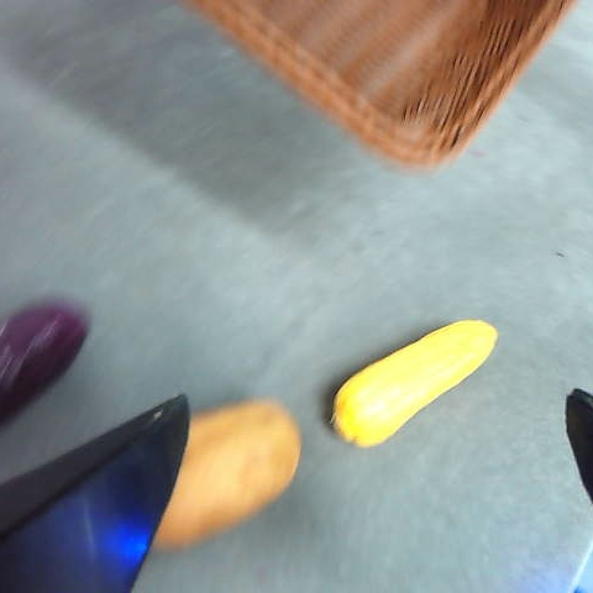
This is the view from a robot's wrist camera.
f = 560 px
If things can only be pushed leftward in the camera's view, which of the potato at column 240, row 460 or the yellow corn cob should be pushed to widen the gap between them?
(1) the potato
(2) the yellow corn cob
(1)
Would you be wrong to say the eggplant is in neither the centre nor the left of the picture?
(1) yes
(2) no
(1)
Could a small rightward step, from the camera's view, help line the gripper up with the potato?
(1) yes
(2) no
(2)
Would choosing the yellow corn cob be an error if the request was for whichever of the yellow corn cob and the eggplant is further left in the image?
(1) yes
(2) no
(1)
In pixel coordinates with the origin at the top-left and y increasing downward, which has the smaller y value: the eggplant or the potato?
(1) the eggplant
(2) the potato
(1)
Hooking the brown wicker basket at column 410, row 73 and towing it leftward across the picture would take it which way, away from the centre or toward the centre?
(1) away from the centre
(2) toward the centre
(2)
